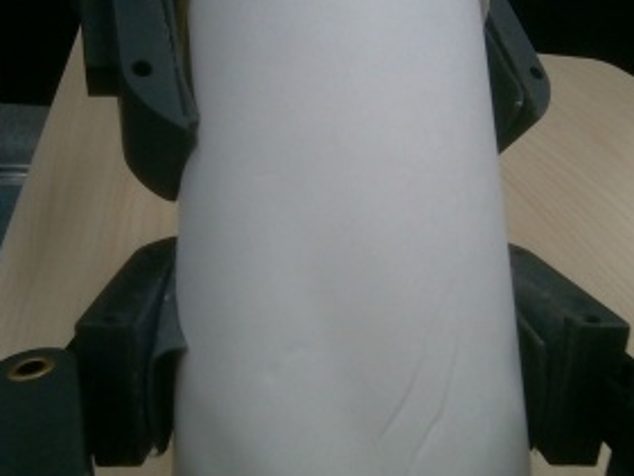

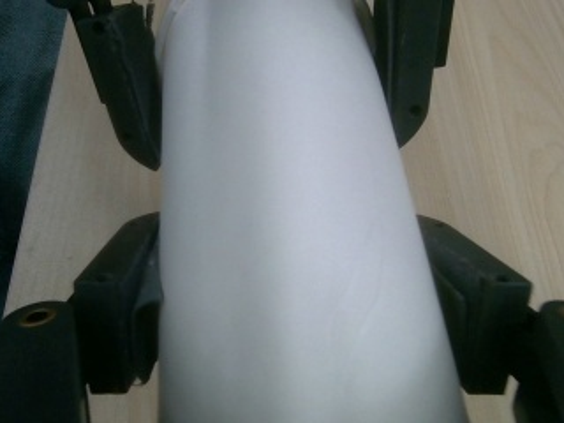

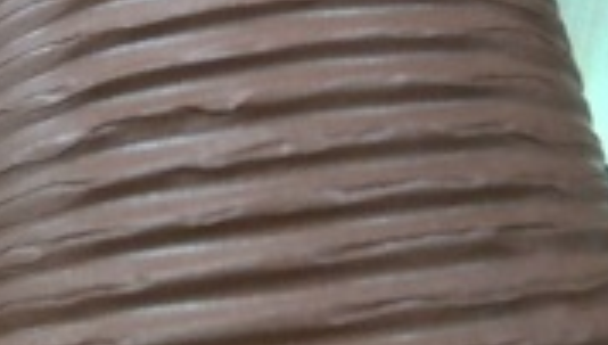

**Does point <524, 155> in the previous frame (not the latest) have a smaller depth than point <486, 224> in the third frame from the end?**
No.

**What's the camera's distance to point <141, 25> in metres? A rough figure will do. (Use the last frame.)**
0.06

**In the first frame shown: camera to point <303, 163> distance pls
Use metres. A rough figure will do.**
0.07

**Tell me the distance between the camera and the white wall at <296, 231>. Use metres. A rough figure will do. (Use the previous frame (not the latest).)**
0.06

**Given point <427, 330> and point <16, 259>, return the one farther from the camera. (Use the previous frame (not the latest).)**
point <16, 259>

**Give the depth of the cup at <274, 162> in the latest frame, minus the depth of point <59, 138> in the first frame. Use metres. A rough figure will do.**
-0.22

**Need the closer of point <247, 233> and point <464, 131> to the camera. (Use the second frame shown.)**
point <247, 233>

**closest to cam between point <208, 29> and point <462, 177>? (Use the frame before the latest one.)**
point <208, 29>

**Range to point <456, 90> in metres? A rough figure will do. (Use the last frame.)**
0.06

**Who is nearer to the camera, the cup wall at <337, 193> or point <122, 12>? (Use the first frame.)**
cup wall at <337, 193>

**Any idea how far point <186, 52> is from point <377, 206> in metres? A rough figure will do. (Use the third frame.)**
0.02

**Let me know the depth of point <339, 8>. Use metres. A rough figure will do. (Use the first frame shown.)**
0.07

